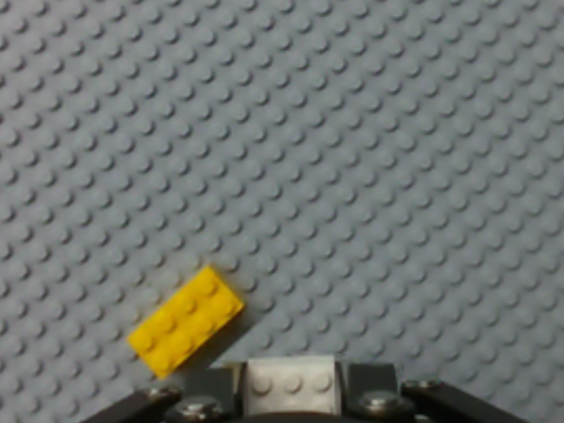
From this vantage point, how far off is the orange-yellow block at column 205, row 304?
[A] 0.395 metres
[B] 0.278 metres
B
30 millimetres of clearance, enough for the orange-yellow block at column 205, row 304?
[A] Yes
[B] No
A
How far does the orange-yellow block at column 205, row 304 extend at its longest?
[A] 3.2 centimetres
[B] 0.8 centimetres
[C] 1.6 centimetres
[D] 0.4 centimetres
A
